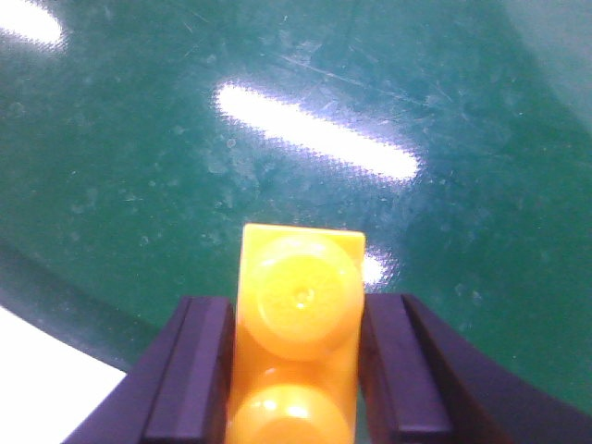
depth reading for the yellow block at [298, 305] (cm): 9.9
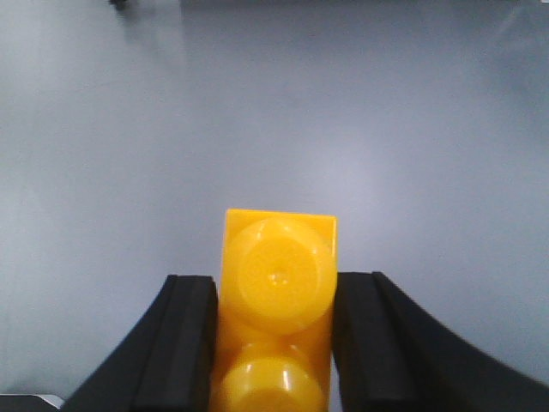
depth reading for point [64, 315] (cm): 100.9
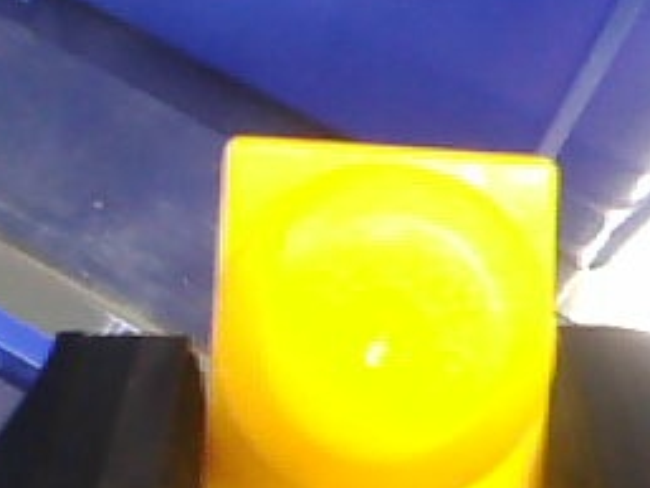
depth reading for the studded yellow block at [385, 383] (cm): 9.7
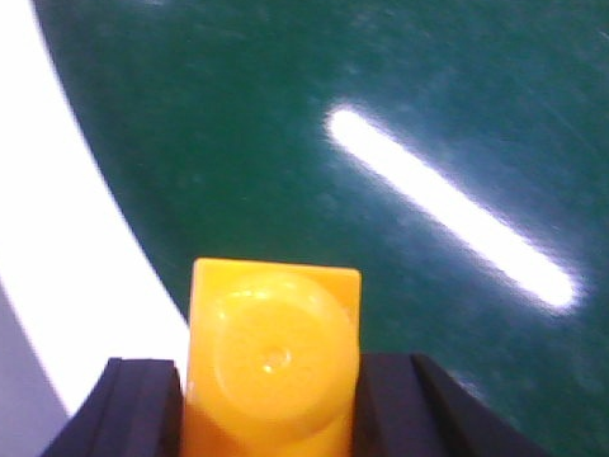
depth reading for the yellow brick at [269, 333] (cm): 10.3
